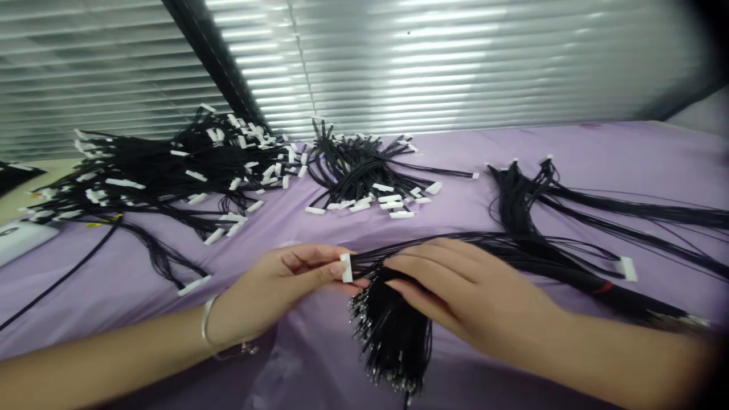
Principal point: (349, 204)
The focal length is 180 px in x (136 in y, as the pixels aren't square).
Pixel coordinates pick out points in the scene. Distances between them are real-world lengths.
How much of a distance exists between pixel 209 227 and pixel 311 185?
0.599 feet

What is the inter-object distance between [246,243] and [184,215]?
5.95 inches

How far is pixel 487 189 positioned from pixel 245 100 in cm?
56.2

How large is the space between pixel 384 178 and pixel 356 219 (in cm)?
11.2

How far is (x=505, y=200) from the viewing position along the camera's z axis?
0.274 m

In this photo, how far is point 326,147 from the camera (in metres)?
0.425

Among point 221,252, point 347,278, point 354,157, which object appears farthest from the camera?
point 354,157

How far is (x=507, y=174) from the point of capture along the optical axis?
0.314 metres

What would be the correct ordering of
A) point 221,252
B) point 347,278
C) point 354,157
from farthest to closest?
point 354,157
point 221,252
point 347,278

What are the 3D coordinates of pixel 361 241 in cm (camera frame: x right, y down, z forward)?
(1.5, 6.2, 22.6)

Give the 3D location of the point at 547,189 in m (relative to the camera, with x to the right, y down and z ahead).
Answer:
(0.317, -0.032, 0.287)

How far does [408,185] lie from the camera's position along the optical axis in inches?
12.06

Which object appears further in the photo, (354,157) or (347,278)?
(354,157)

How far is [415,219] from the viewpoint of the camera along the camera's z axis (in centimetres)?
26.0

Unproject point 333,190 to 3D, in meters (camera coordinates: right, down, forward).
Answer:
(-0.029, -0.032, 0.311)

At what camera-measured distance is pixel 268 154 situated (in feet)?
1.177

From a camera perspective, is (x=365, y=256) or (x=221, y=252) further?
(x=221, y=252)

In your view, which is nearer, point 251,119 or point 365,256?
point 365,256

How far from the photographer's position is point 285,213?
0.939ft

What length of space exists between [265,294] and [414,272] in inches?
4.40

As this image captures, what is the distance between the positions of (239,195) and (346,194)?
19.9cm

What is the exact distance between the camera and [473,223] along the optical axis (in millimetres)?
254

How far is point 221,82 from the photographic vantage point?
36.4cm
